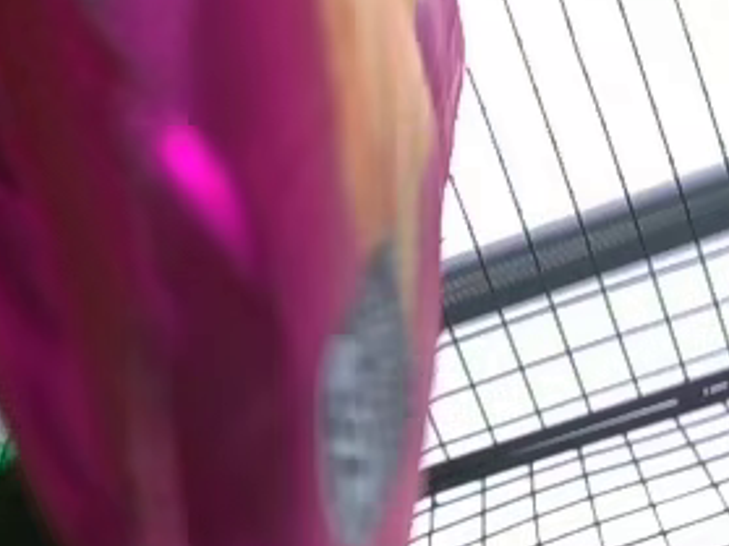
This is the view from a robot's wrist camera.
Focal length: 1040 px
Please tell me the depth of pixel (416,411) as seen from the camera.
A: 1.5 inches B: 3.0 inches
B
Camera distance of pixel (202,144)?
A: 3.2 inches B: 2.2 inches
B
Camera distance of pixel (202,158)?
A: 2.2 inches B: 8.2 inches C: 4.2 inches
A
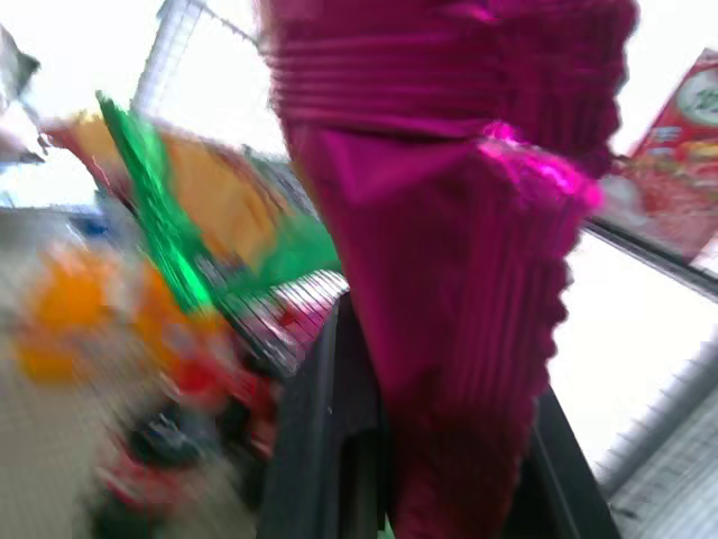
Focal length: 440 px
Please tell me the depth of pixel (166,460) as seen from the camera.
A: 10.2 inches B: 24.4 inches C: 15.7 inches
A
Camera distance of pixel (135,496)?
A: 32.9 inches B: 5.8 inches C: 10.3 inches D: 18.4 inches
C
Camera distance of pixel (560,128)?
A: 2.5 inches B: 4.4 inches C: 8.0 inches D: 14.5 inches
A
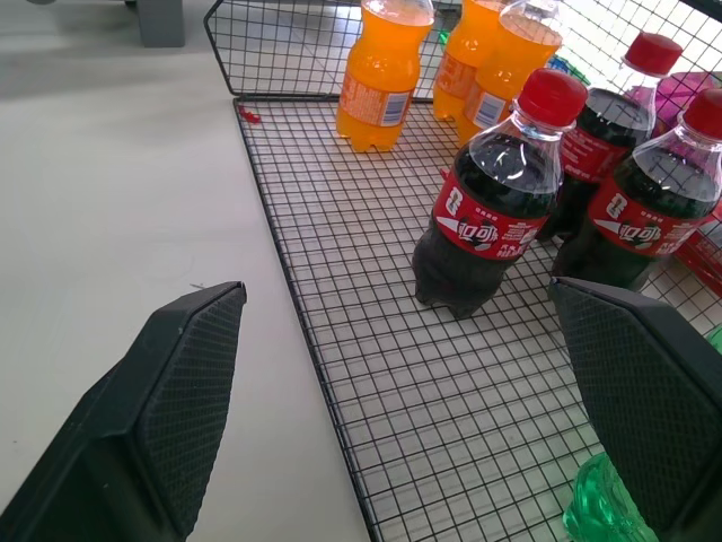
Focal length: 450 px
Please tell me the depth of pixel (566,113) as seen from the camera.
A: 8.2 inches B: 4.8 inches
A
Camera distance of pixel (264,209)?
A: 6.8 inches B: 13.1 inches
B
Camera distance of pixel (248,115)?
A: 15.9 inches B: 85.1 inches C: 48.7 inches D: 27.8 inches
A
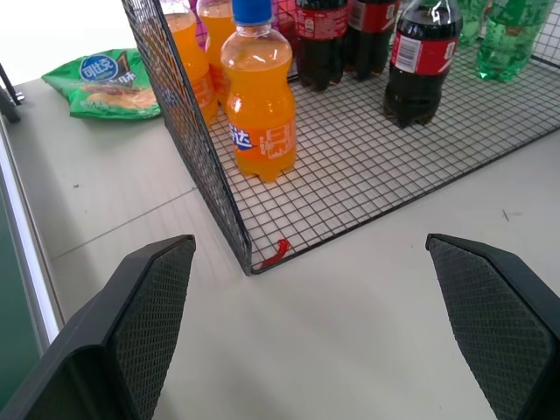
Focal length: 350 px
Please tell me the depth of pixel (259,135) as seen from the camera.
A: 22.9 inches B: 11.6 inches C: 45.0 inches
B
Camera distance of pixel (479,380)?
A: 3.1 inches B: 1.1 inches C: 1.9 inches
A
Camera distance of pixel (514,209)?
A: 11.5 inches B: 6.9 inches
A
